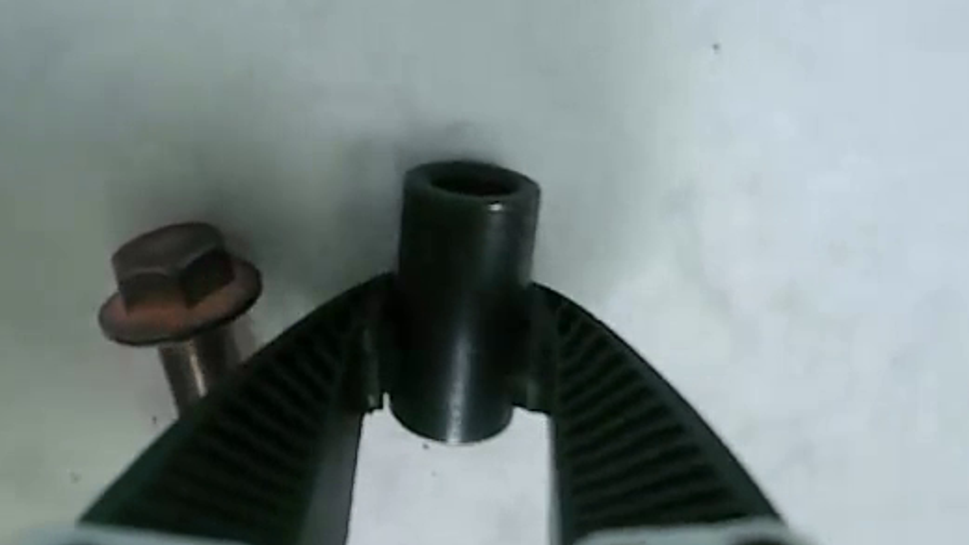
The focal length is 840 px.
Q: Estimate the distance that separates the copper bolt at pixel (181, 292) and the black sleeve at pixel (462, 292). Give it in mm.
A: Best guess: 39 mm.
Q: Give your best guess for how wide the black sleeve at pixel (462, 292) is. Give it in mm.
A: I'd estimate 17 mm.
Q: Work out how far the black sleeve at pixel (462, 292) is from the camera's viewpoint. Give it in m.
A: 0.11 m from the camera.
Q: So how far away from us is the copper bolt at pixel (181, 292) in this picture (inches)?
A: About 5 in from the camera.
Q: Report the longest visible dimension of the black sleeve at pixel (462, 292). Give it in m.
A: 0.04 m or so.
